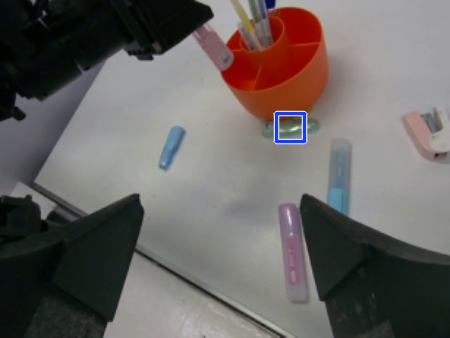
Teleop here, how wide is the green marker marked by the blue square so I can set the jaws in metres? 0.026 m
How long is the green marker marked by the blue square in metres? 0.085 m
